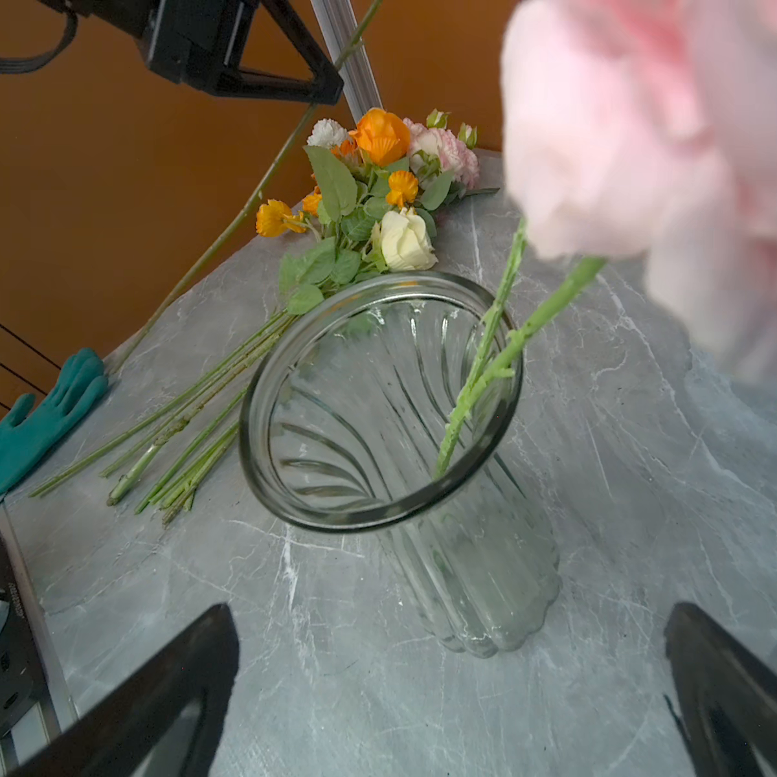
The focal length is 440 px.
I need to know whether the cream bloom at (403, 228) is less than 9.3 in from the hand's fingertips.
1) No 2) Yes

1

